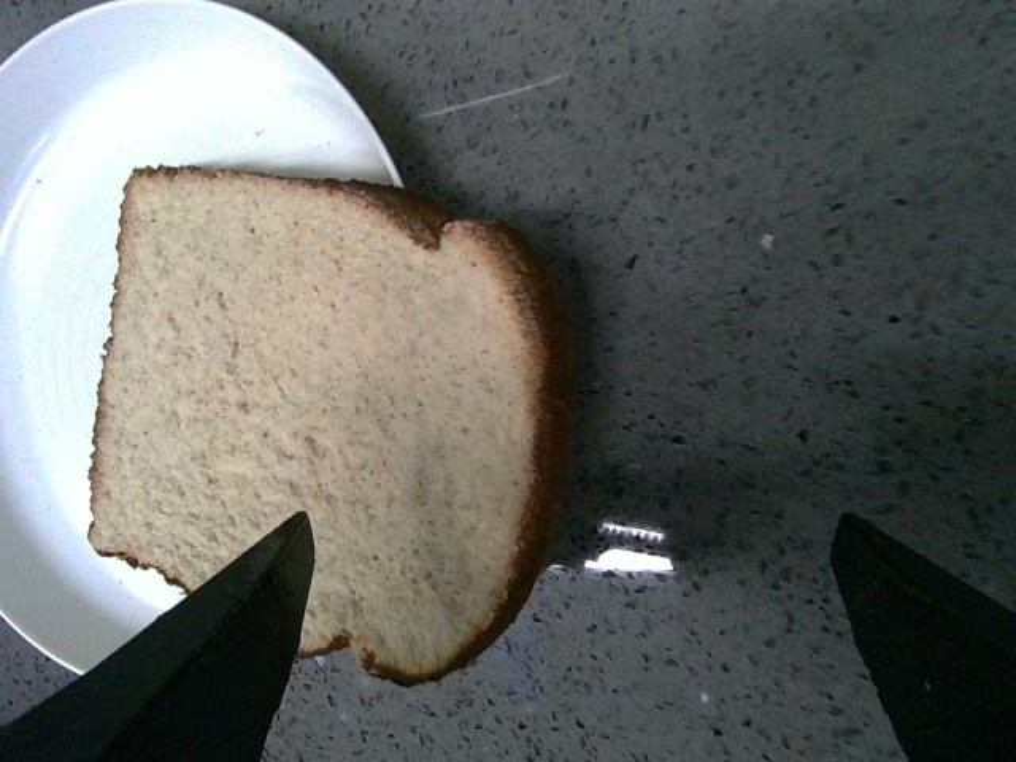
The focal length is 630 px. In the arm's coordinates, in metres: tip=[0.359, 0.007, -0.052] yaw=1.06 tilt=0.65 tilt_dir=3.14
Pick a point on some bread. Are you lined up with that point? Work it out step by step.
Bread: at (337, 353)
Going straight down, the gripper lands at: (612, 493)
Offset right in the picture ≈ -0.053 m
Offset up in the picture ≈ 0.030 m
Picture right, in the arm's axes = (cos(yaw), sin(yaw)) = (cos(1.06), sin(1.06)) = (0.489, 0.872)
Picture up, in the arm's axes = (-sin(yaw), cos(yaw)) = (-0.872, 0.489)
Move = offset right × picture right + offset up × picture up = -0.053 × (0.489, 0.872) + 0.030 × (-0.872, 0.489) = (-0.052, -0.032) m
Goal = tip + move = (0.359, 0.007) + (-0.052, -0.032) = (0.307, -0.025) m
Distance to move = √((-0.052)² + (-0.032)²) = 0.061 m
Lined up (within 0.02 m)? 0.061 ≥ 0.02, so no
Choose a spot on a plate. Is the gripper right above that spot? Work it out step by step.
Plate: at (135, 83)
Going straight down, the gripper lands at: (612, 493)
Offset right in the picture ≈ -0.132 m
Offset up in the picture ≈ 0.108 m
Picture right, in the arm's axes = (cos(yaw), sin(yaw)) = (cos(1.06), sin(1.06)) = (0.489, 0.872)
Picture up, in the arm's axes = (-sin(yaw), cos(yaw)) = (-0.872, 0.489)
Move = offset right × picture right + offset up × picture up = -0.132 × (0.489, 0.872) + 0.108 × (-0.872, 0.489) = (-0.159, -0.062) m
Goal = tip + move = (0.359, 0.007) + (-0.159, -0.062) = (0.200, -0.055) m
Distance to move = √((-0.159)² + (-0.062)²) = 0.171 m
Lined up (within 0.02 m)? 0.171 ≥ 0.02, so no
